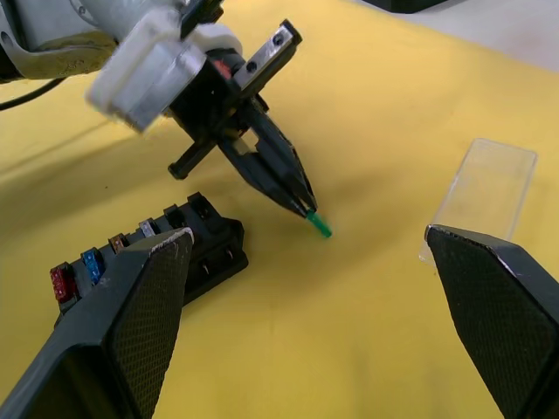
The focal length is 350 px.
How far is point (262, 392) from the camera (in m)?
0.152
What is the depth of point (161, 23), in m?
0.126
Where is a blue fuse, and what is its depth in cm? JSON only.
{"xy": [92, 257], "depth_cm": 17.4}
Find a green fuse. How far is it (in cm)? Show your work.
Location: (313, 217)
Opposite edges: (308, 212), (330, 236)
Size in pixels = √((330 − 308)² + (236 − 212)²) = 33 px
Actual size ≈ 1.9 cm
Distance from the camera = focal length × actual size / size in pixels = 350 × 1.9 / 33 = 20.2 cm
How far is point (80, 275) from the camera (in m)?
0.175
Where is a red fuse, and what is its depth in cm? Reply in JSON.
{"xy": [65, 287], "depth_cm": 16.4}
